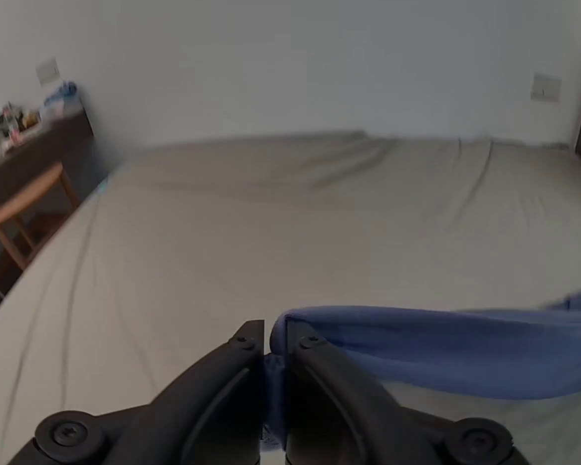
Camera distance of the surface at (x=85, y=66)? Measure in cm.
84.9 cm
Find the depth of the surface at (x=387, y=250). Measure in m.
0.492 m
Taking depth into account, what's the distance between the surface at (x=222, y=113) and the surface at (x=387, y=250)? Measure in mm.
811 mm
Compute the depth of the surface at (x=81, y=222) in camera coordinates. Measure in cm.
62.2 cm
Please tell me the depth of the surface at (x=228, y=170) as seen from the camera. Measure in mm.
738 mm
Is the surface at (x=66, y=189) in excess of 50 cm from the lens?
Yes
